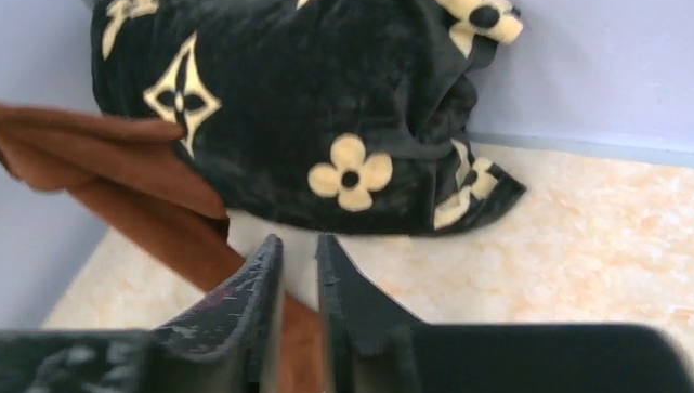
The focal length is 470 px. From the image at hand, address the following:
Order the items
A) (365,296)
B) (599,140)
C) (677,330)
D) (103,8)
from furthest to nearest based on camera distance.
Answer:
(103,8) > (599,140) > (677,330) > (365,296)

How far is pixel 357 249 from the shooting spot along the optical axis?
648 millimetres

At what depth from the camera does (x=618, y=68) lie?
51.9cm

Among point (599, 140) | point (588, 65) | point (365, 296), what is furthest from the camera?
point (599, 140)

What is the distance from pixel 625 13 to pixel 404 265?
14.33 inches

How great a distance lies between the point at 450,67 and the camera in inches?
20.12

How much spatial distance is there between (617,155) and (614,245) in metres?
0.125

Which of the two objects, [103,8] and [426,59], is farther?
[103,8]

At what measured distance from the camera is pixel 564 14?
492 mm

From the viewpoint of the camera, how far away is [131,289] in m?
0.757

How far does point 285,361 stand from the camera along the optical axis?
0.591m

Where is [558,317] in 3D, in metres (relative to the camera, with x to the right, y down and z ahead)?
(0.223, 0.128, 0.516)

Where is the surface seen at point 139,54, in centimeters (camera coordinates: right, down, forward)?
(-28.9, -19.7, 62.3)

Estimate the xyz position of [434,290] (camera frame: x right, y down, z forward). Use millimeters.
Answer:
(105, 113, 580)

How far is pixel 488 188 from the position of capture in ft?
1.954

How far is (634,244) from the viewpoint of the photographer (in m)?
0.531

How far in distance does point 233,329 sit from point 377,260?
1.828 feet

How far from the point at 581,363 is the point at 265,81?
1.675 feet

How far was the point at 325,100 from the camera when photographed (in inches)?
19.68

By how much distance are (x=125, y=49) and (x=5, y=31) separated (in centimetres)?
22.5

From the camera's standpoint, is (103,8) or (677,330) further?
(103,8)

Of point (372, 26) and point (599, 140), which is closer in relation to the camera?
point (372, 26)

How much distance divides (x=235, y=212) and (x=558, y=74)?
0.510 metres
